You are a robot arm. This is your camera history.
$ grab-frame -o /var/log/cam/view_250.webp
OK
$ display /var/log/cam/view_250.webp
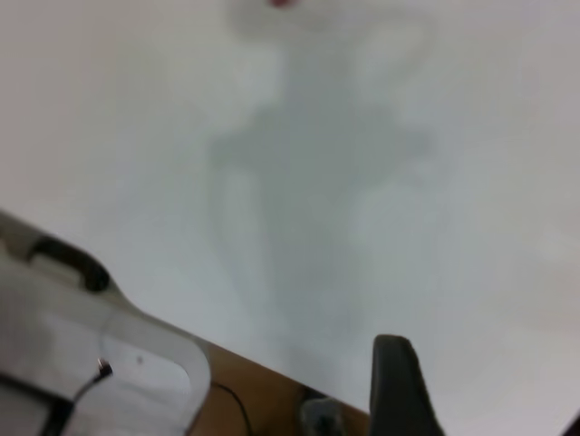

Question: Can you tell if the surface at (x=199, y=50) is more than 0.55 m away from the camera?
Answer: No

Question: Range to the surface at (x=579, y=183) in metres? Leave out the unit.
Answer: 0.425

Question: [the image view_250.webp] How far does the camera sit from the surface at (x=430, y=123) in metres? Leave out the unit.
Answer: 0.400

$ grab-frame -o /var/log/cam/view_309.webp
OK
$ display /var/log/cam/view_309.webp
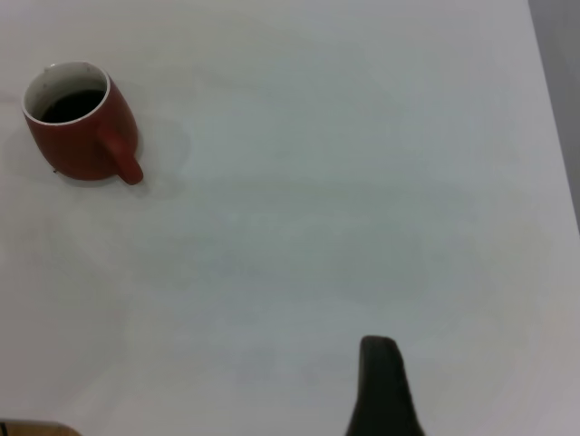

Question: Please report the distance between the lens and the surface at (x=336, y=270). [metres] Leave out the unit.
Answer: 0.509

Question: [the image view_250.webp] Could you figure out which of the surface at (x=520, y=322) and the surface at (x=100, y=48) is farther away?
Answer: surface at (x=520, y=322)

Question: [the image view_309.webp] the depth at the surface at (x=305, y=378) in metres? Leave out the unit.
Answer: 0.462

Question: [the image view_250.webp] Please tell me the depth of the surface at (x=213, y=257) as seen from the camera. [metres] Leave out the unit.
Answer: 0.424

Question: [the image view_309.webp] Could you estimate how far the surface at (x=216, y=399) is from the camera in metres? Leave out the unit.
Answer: 0.454

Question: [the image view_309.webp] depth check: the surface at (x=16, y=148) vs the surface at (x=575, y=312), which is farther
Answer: surface at (x=16, y=148)

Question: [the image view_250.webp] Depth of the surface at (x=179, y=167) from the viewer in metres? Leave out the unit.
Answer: 0.399

